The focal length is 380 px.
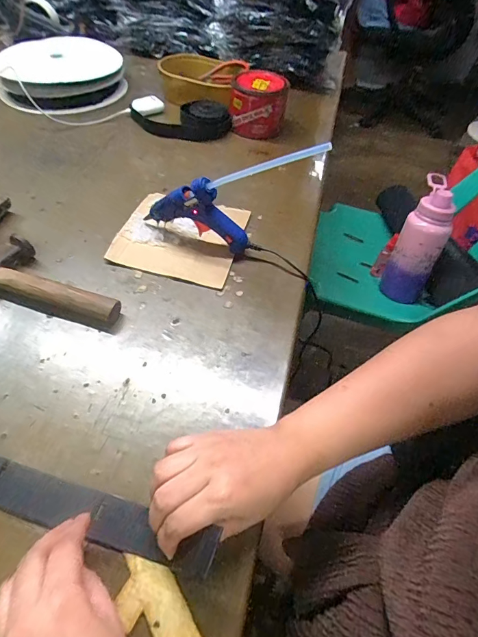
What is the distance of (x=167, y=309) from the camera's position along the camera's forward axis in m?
0.449

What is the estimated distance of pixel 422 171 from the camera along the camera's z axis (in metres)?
2.153

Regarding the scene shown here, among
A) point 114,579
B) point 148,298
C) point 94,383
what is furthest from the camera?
point 148,298

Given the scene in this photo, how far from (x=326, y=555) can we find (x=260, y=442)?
0.476 feet

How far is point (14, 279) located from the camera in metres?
0.427

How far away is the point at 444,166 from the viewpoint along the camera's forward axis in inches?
81.33

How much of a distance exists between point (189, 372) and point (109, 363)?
8.2cm

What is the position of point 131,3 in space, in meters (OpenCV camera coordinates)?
(-0.262, -0.769, 0.867)

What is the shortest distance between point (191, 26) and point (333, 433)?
97.5cm

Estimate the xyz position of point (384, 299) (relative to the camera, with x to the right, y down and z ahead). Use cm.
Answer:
(34.0, -4.7, 90.7)

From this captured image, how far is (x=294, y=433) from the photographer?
32.9 centimetres

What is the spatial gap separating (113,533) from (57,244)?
0.354m

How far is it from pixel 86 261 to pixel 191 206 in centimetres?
15.2

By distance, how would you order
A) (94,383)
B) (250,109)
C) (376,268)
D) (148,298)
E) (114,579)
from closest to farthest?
(114,579)
(94,383)
(148,298)
(250,109)
(376,268)

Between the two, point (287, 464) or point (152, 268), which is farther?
point (152, 268)

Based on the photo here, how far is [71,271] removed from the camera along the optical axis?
1.548 feet

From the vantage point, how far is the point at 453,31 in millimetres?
2140

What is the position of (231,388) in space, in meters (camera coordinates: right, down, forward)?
(-0.008, 0.069, 0.392)

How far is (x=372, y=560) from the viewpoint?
1.106 ft

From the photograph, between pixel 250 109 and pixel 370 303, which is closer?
pixel 250 109

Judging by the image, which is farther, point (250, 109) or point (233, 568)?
point (250, 109)

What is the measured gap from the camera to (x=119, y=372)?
0.394m

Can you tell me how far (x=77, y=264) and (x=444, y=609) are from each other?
46.6cm
